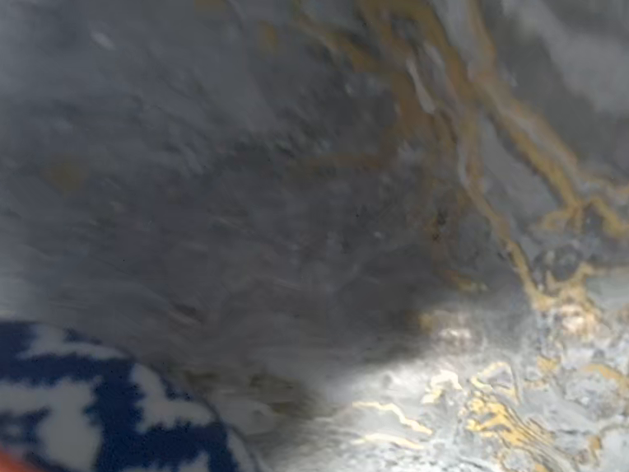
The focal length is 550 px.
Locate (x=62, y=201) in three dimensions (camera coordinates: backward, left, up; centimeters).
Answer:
(-12.6, 5.6, 0.6)

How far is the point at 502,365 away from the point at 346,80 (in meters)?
0.067

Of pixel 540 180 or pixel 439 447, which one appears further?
pixel 439 447

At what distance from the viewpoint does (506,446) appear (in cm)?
12.7

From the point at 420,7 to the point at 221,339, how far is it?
78mm

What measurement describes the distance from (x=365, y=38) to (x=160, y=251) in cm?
6.1

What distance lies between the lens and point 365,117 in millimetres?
111

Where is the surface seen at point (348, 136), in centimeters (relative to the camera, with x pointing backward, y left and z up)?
(-11.3, -0.7, 1.8)

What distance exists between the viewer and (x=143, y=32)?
0.371 feet

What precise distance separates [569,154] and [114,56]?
90 mm

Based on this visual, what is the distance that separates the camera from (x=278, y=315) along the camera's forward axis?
12.6 centimetres

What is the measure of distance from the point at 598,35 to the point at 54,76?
0.104 meters

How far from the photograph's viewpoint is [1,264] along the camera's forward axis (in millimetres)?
132

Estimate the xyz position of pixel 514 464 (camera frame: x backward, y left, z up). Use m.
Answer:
(-0.128, -0.049, -0.052)

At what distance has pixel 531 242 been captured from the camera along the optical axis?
0.113 m

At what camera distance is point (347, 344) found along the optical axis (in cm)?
12.5

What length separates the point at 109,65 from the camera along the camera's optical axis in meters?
0.116

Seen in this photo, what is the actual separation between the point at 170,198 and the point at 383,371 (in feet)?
0.195

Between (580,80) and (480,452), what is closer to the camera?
(580,80)

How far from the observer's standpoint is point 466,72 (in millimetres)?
106
